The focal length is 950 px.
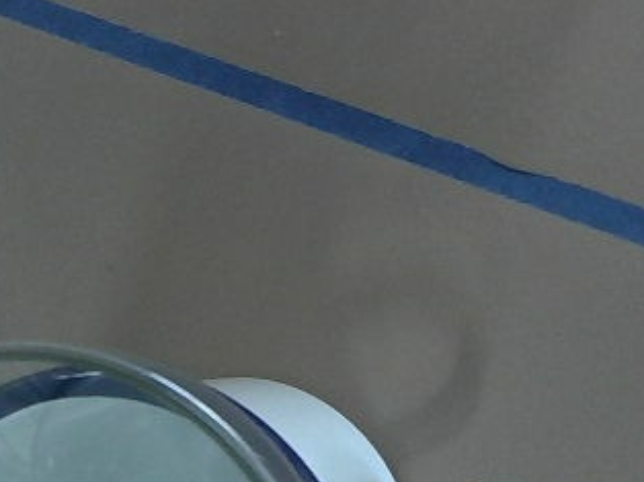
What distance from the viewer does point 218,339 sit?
0.282 metres

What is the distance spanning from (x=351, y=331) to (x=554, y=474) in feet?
0.217

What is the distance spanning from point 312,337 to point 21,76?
0.123 metres

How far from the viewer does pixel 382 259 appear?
27.3 cm

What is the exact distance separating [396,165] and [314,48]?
1.65 inches

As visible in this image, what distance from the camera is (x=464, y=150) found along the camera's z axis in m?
0.269

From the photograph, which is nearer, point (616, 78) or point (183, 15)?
point (616, 78)

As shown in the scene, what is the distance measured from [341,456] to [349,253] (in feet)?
0.185

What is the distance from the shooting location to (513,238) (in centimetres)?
26.6

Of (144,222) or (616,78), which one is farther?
(144,222)

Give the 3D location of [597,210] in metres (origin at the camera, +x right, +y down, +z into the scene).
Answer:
(0.074, -0.009, 0.262)

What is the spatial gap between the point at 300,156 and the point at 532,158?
65mm

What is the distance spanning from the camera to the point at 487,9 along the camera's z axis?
267mm

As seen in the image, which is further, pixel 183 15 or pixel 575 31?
pixel 183 15

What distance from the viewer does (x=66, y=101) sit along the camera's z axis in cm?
29.1

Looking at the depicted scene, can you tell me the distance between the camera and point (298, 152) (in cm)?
27.7

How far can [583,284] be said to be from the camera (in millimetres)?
263

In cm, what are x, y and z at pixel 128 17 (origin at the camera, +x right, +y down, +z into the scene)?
(-6.0, -6.9, 28.7)

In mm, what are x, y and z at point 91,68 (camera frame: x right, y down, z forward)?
(-71, -53, 290)

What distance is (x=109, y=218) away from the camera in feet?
0.946

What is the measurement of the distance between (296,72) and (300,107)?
10mm
